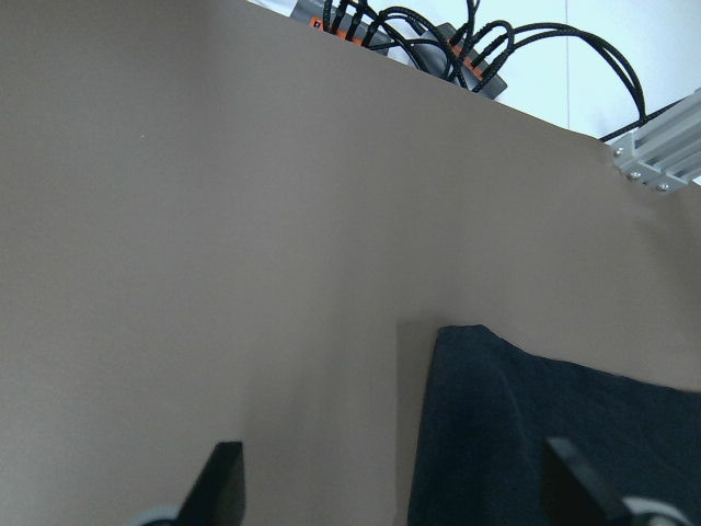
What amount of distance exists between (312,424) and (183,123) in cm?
20.0

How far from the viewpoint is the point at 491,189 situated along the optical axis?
0.387 m

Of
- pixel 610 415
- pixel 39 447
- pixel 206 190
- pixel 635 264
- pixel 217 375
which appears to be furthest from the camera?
pixel 635 264

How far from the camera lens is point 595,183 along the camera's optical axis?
425 mm

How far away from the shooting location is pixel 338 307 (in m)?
0.316

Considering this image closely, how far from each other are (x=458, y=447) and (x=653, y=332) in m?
0.200

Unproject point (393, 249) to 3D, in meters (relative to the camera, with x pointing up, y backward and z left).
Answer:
(0.011, -0.342, -0.029)

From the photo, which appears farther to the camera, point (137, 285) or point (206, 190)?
point (206, 190)

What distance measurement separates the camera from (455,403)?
31.4 cm

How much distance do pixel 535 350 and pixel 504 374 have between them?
1.54 inches

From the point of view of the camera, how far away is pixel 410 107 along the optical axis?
38.4 cm

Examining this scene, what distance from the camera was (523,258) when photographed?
0.376 metres

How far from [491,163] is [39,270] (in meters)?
0.310

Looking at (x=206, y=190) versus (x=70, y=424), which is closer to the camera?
(x=70, y=424)

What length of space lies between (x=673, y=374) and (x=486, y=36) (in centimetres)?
34.4

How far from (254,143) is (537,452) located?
0.267 meters

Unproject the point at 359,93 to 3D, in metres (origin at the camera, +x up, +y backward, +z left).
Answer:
(0.125, -0.373, -0.007)

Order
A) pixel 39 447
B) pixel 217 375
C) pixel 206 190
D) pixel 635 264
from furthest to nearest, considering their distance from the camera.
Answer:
1. pixel 635 264
2. pixel 206 190
3. pixel 217 375
4. pixel 39 447

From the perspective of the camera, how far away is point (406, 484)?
293mm

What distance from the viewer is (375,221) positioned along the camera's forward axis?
0.344 metres

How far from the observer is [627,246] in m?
0.416

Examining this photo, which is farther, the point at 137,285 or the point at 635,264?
the point at 635,264

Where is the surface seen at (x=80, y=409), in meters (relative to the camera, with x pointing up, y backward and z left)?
(-0.071, -0.250, 0.133)
